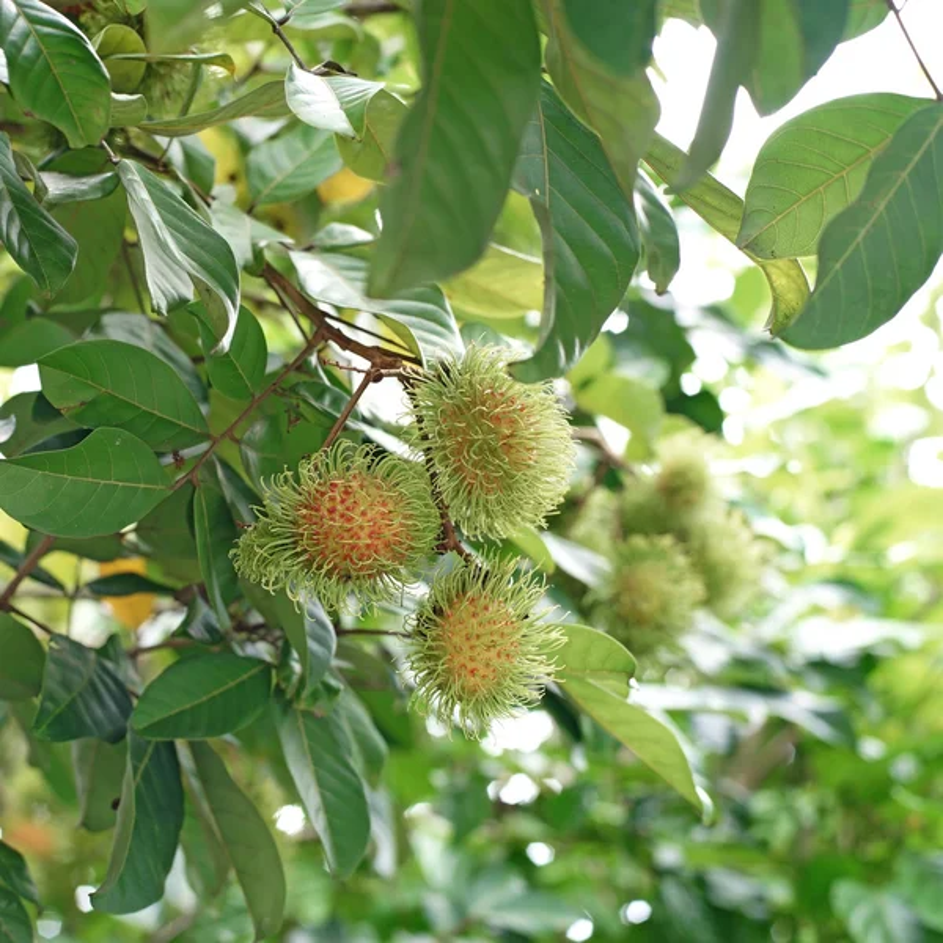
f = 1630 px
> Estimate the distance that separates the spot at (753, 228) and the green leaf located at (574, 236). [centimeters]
6.7 centimeters.
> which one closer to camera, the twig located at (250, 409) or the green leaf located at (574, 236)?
The green leaf.
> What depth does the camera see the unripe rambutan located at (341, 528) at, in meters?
0.507 meters.
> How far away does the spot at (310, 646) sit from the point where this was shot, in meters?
0.533 meters.
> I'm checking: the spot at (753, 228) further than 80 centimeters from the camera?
No.
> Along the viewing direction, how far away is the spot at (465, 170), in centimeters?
36.3 centimeters.
